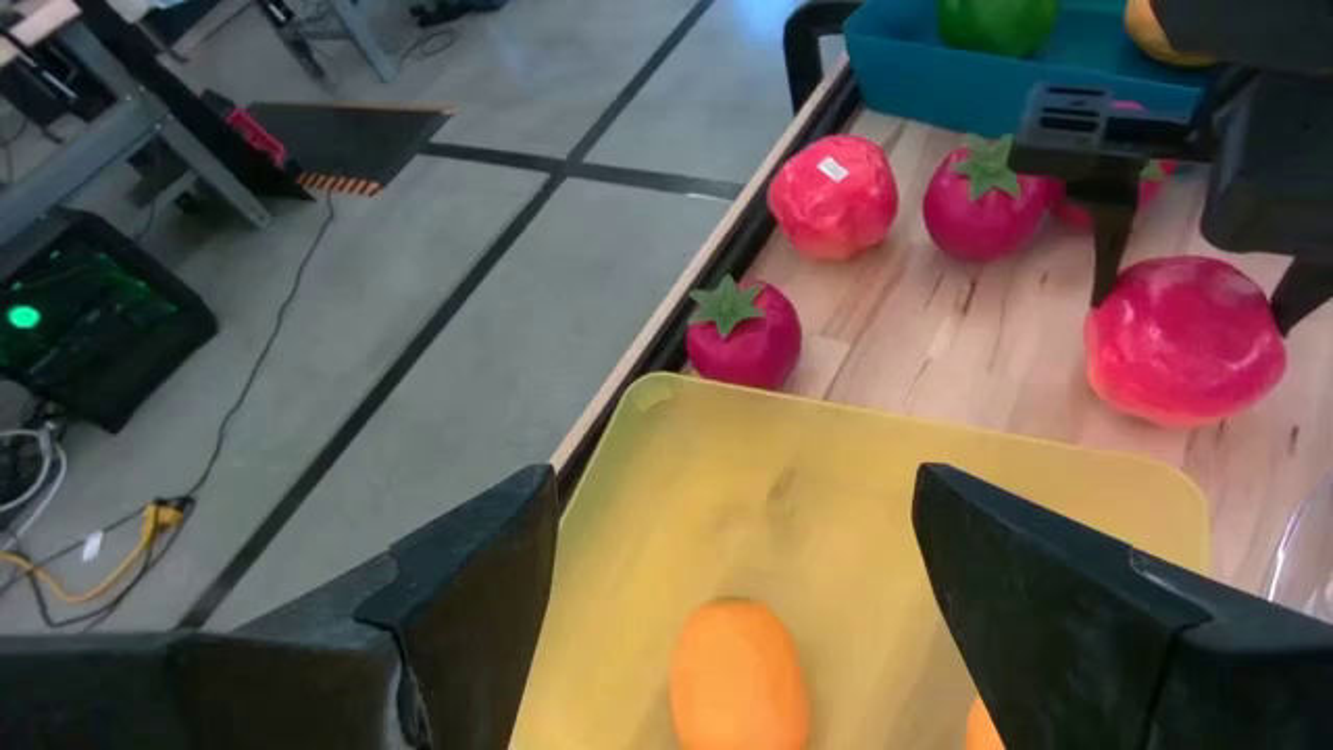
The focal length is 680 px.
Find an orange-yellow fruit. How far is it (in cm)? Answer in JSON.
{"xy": [738, 684], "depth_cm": 27.2}
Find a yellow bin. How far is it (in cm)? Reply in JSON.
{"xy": [742, 498], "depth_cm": 37.5}
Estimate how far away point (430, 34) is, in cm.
310.4
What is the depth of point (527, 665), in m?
0.09
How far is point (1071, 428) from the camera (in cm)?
34.4
